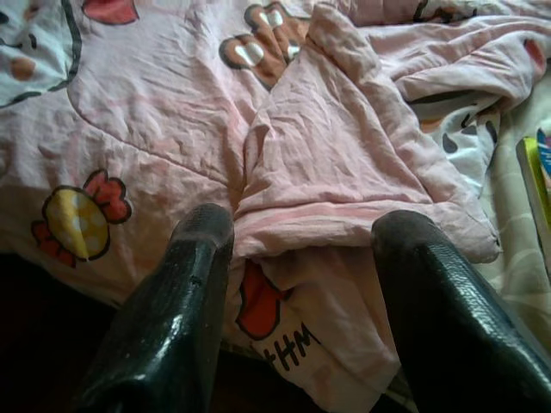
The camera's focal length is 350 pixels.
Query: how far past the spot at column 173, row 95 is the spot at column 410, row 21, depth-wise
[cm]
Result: 12.5 cm
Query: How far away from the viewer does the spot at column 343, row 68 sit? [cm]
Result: 38.7 cm
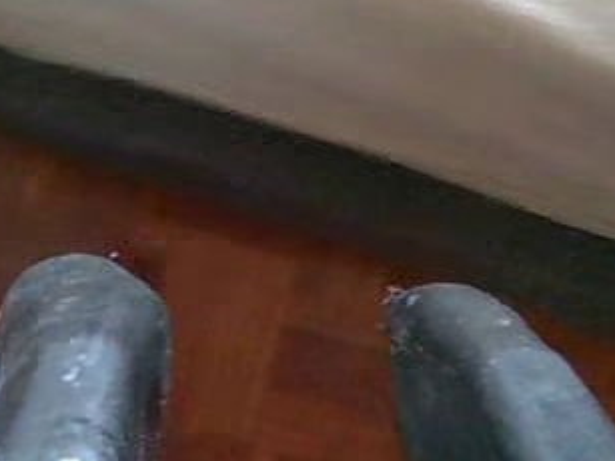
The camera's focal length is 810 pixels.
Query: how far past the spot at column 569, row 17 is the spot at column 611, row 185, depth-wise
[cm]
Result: 8.3 cm
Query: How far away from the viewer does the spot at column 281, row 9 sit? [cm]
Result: 27.0 cm
